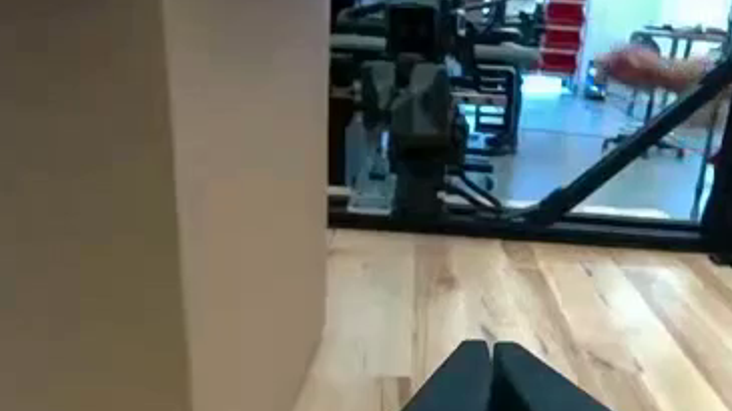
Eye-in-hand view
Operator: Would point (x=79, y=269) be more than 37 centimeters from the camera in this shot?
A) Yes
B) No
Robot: B) No
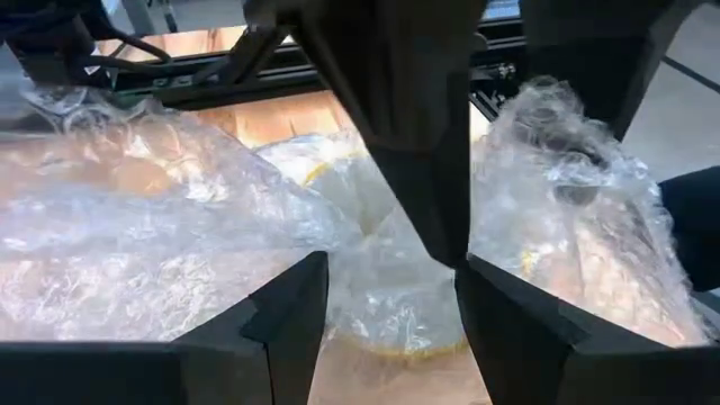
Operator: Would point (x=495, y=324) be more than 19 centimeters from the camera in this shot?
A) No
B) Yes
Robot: A) No
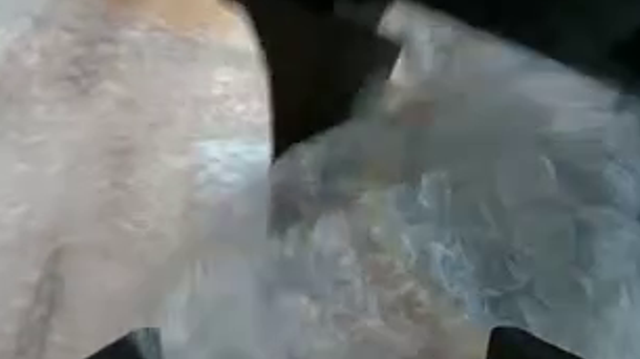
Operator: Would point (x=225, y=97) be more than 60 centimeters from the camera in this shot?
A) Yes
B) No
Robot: B) No
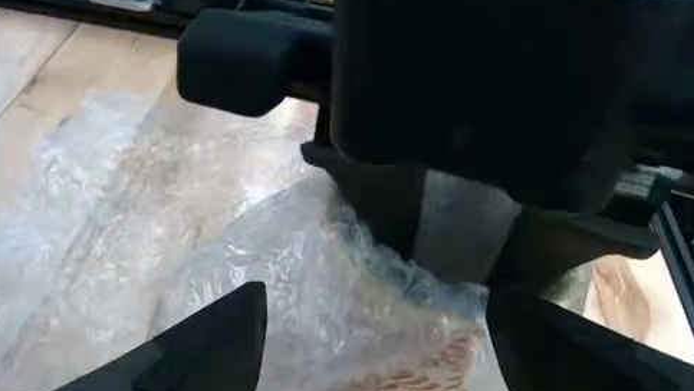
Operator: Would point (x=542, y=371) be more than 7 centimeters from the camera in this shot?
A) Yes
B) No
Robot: A) Yes
